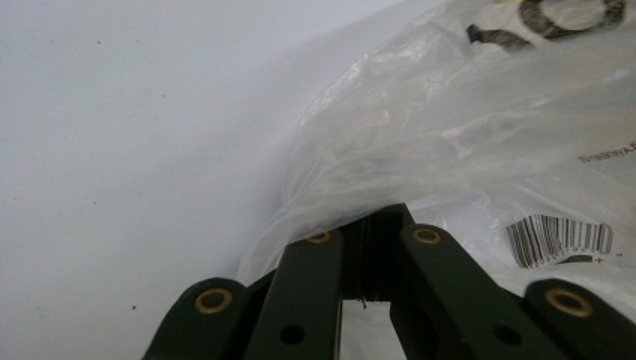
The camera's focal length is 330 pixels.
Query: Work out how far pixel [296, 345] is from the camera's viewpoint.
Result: Roughly 0.047 m from the viewpoint.
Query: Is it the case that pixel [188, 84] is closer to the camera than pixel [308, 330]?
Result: nope
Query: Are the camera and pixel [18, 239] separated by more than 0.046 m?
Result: yep
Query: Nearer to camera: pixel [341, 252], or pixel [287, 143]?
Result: Pixel [341, 252] is in front.
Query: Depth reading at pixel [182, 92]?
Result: 0.108 m.
